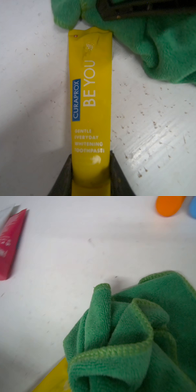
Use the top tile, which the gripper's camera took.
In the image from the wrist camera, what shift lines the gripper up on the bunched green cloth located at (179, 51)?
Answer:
Right by 6.1 centimetres, then up by 8.0 centimetres.
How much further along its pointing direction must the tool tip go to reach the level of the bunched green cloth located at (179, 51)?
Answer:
1.7 centimetres.
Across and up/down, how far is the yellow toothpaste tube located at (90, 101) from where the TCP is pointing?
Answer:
Right by 0.1 centimetres, then up by 4.4 centimetres.
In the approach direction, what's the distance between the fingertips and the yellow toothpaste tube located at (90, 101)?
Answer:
1.5 centimetres.
